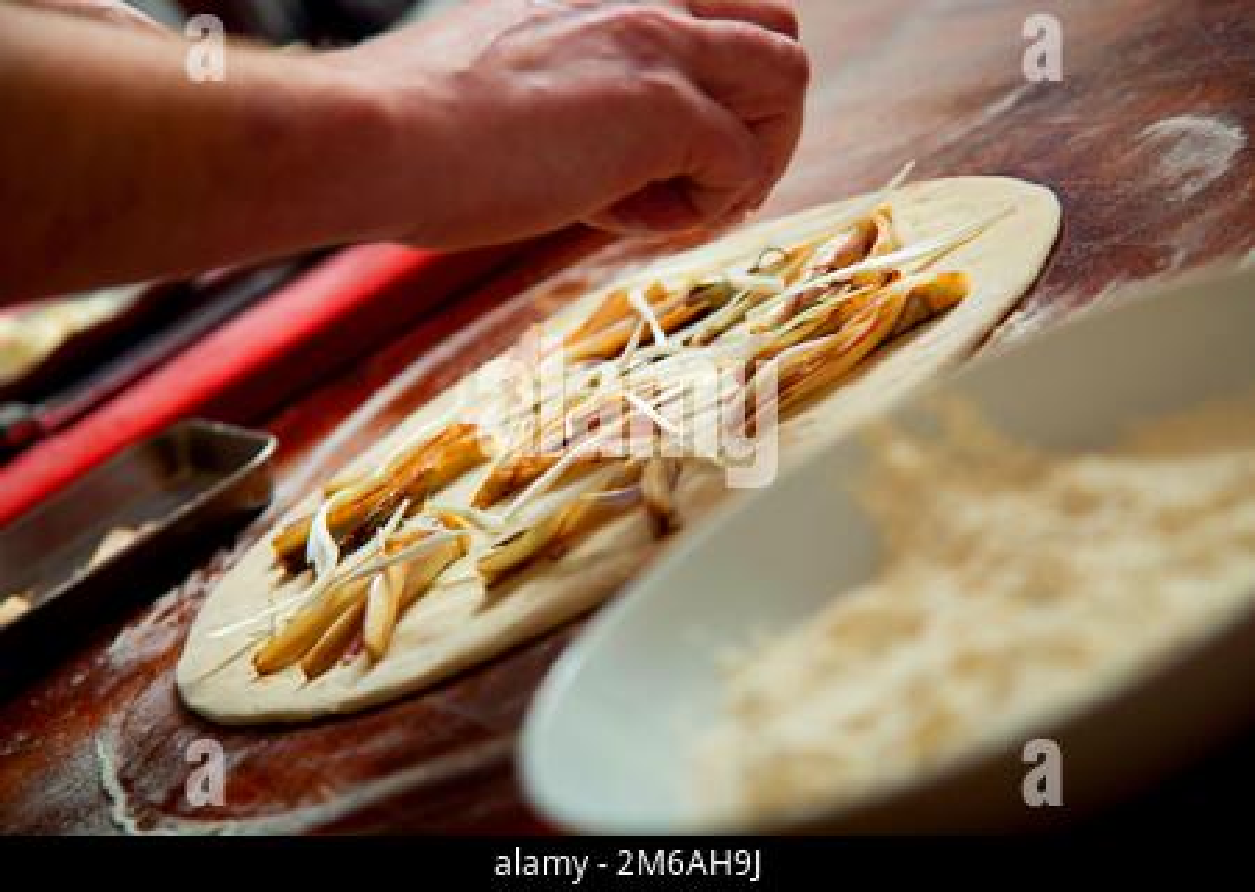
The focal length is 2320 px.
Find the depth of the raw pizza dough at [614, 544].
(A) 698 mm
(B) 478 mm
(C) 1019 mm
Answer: A
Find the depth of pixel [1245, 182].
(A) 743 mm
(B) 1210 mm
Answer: A
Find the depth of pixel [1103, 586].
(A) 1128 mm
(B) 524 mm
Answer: B
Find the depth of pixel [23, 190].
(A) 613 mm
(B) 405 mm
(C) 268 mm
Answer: A
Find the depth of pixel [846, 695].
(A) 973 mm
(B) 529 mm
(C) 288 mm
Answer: B
